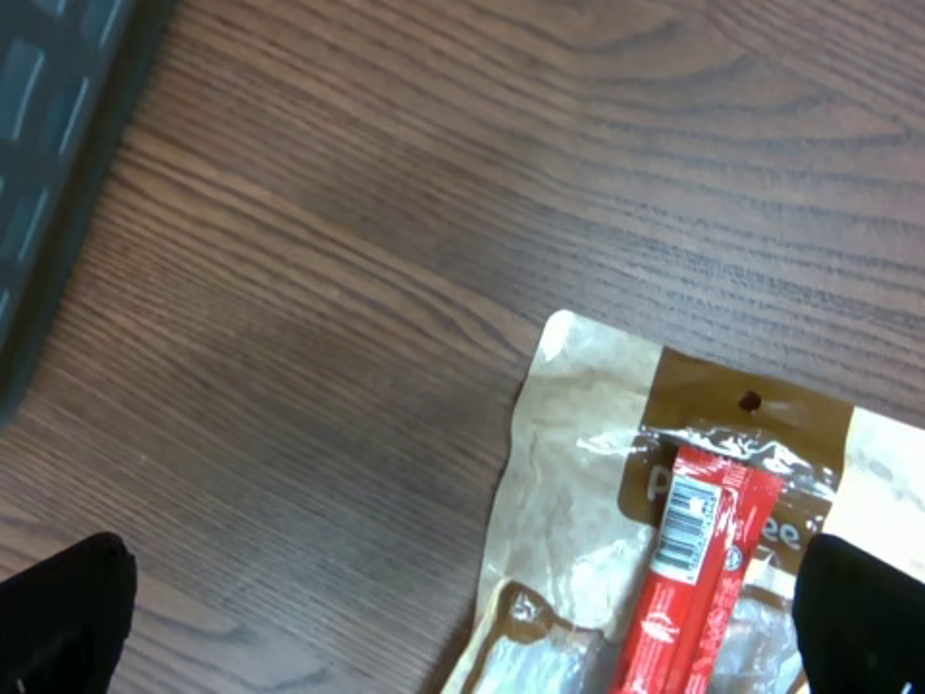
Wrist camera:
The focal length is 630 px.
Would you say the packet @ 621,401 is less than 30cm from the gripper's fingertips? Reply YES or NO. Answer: YES.
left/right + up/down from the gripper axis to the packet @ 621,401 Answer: 6.3cm right, then 5.0cm down.
